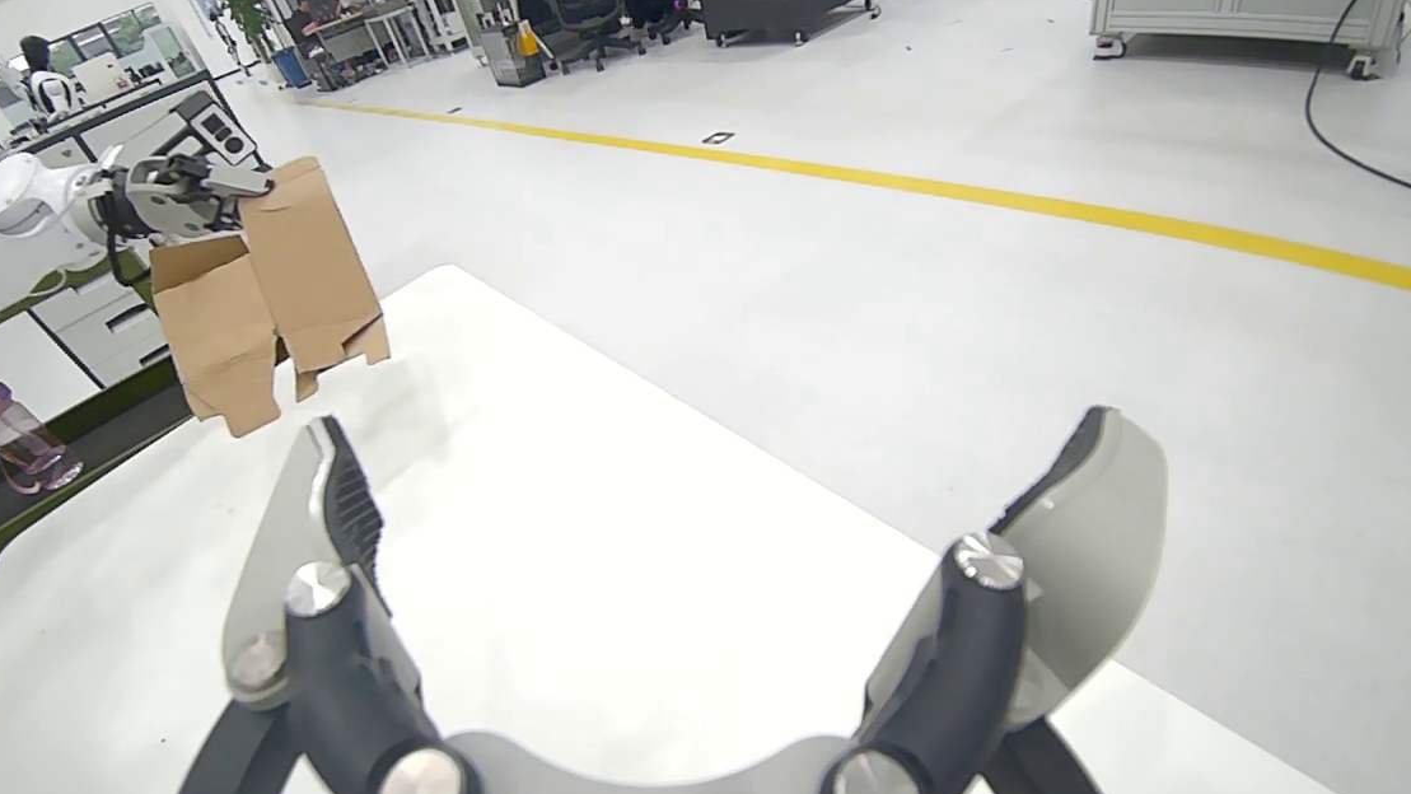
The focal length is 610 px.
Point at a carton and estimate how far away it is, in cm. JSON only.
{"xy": [294, 285], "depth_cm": 50.9}
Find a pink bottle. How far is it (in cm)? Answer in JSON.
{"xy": [33, 458], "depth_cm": 82.8}
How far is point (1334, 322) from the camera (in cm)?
112.0
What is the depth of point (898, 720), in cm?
6.3
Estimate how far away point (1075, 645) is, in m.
0.07
